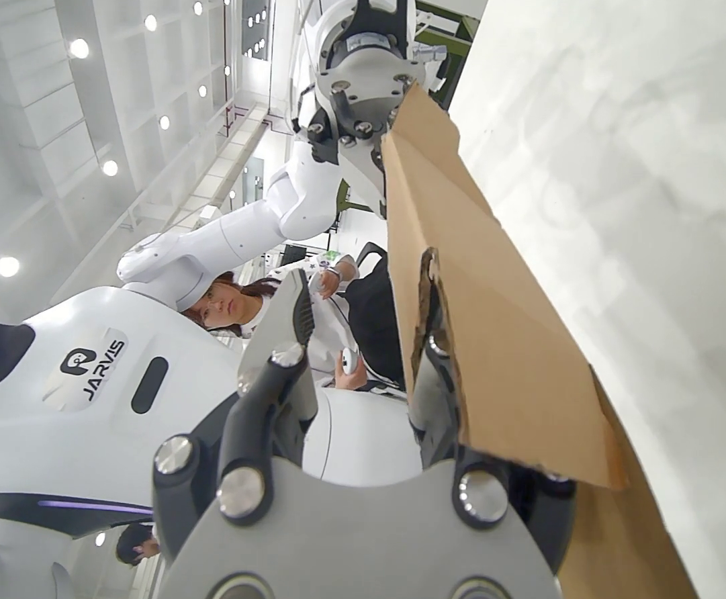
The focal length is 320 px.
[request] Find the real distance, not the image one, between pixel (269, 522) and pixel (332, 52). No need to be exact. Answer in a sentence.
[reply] The real-world distance between pixel (269, 522) and pixel (332, 52) is approximately 27 cm.
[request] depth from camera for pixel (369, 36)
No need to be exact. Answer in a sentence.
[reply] From the look of it, pixel (369, 36) is 20 cm from the camera.
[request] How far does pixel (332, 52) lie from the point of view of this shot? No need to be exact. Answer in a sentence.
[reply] The depth of pixel (332, 52) is 22 cm.
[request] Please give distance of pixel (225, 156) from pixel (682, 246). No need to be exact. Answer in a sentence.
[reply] As the crow flies, pixel (225, 156) to pixel (682, 246) is 689 cm.
